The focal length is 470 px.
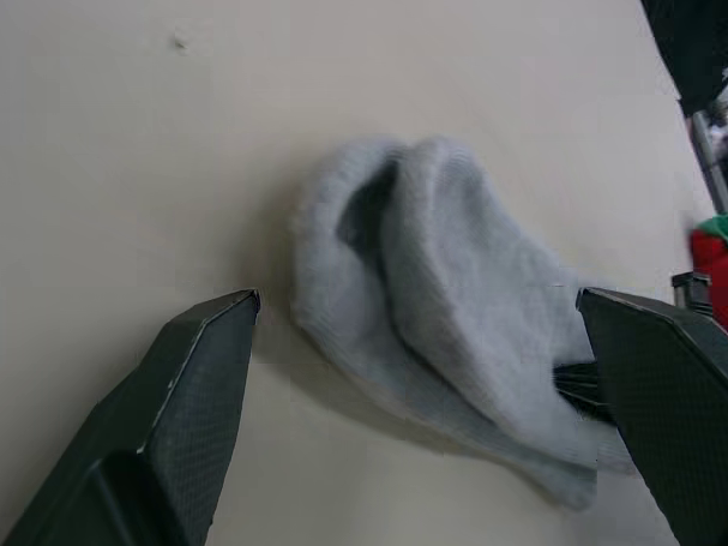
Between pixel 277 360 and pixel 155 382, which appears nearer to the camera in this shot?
pixel 155 382

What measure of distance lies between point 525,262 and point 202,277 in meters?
0.112

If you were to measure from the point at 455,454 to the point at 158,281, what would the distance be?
91 mm

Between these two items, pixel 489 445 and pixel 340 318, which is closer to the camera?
pixel 340 318

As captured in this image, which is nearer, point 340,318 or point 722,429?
point 722,429

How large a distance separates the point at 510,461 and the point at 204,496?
0.342 feet

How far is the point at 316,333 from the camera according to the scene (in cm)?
9.4

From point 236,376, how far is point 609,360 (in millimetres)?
70

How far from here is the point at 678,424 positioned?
7.0 cm

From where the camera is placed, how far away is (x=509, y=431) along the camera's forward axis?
12.7cm

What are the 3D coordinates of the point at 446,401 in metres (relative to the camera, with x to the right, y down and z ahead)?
(0.020, 0.030, 0.112)

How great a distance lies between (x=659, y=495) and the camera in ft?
0.243

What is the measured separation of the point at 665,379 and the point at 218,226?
0.288ft

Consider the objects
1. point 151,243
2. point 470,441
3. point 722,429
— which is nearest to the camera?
point 722,429

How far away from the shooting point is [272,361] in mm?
104

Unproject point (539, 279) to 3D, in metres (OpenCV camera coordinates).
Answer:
(0.064, 0.002, 0.170)

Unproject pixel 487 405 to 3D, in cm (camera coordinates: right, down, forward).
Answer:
(3.0, 3.2, 11.5)

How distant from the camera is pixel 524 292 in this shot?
0.164m

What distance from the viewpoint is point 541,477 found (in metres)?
0.158

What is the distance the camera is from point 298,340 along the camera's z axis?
0.353ft

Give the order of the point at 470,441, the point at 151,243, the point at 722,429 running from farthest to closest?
1. the point at 470,441
2. the point at 151,243
3. the point at 722,429

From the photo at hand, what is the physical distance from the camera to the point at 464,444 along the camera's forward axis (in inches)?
5.06

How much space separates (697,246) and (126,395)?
514mm
